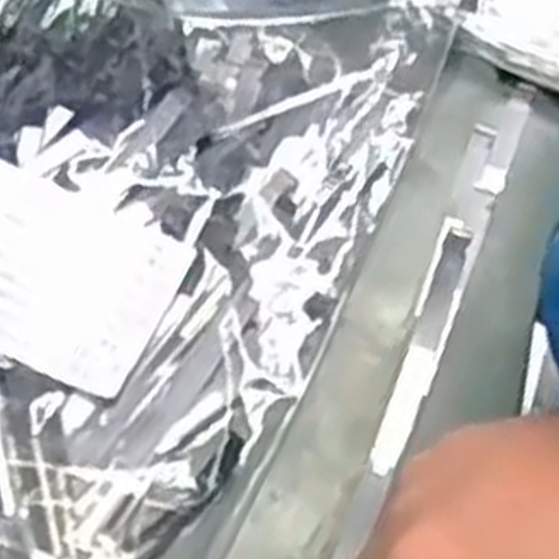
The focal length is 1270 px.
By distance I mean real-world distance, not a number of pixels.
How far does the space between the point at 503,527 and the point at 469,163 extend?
0.163 m

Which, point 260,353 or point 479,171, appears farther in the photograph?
point 479,171

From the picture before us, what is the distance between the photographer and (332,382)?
33.6cm

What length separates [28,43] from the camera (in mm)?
378

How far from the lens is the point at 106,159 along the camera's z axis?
355 mm

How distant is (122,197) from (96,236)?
15 millimetres

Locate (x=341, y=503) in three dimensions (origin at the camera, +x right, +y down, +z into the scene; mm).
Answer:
(15, 54, 321)

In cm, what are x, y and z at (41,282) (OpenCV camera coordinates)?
(-6.2, 0.1, 33.4)

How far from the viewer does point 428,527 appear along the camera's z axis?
237 millimetres

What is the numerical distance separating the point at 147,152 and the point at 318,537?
0.115 metres

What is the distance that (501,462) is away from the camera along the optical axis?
24.9 centimetres

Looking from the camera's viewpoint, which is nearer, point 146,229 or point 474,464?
point 474,464

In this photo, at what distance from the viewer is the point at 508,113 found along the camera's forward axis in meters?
0.391

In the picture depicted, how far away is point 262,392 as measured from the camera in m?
0.321

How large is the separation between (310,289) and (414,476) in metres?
0.088

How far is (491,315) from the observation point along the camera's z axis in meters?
0.348

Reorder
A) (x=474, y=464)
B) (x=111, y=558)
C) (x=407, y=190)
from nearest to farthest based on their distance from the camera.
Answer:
(x=474, y=464)
(x=111, y=558)
(x=407, y=190)

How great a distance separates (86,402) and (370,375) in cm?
7.4

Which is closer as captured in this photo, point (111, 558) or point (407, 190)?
point (111, 558)

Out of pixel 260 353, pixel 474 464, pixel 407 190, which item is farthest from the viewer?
pixel 407 190

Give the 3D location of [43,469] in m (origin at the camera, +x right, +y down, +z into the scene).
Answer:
(-0.055, 0.044, 0.303)

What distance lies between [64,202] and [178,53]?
0.188 ft

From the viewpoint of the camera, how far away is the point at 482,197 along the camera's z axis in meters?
0.368
